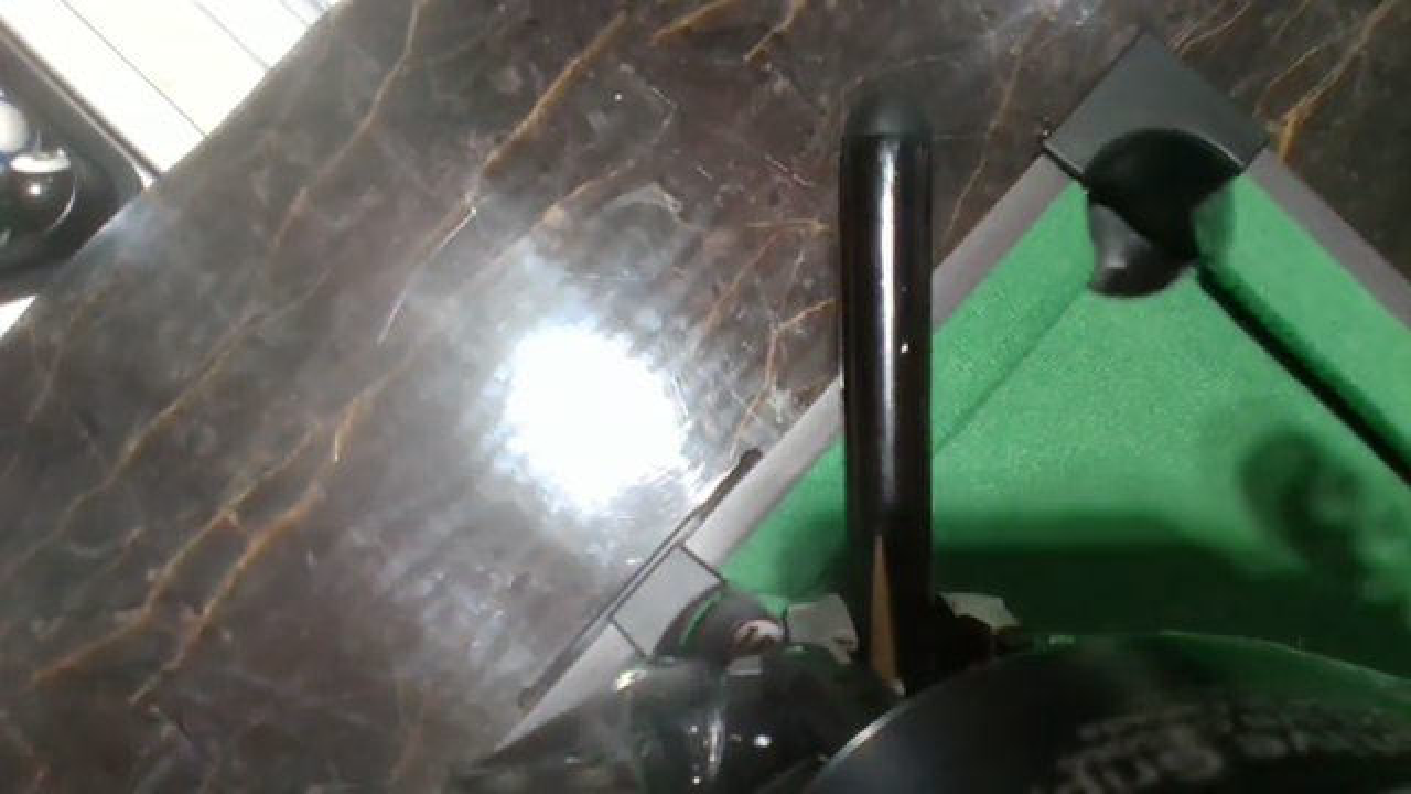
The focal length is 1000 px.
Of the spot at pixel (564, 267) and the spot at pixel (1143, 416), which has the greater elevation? the spot at pixel (1143, 416)
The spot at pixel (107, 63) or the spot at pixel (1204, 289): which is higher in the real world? the spot at pixel (1204, 289)
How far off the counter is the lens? around 0.294 m
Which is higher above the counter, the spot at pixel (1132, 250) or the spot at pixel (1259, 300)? the spot at pixel (1259, 300)
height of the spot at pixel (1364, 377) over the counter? around 0.072 m
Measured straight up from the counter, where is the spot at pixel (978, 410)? around 0.060 m
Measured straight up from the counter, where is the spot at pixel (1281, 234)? around 0.074 m
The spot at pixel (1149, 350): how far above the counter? around 0.058 m
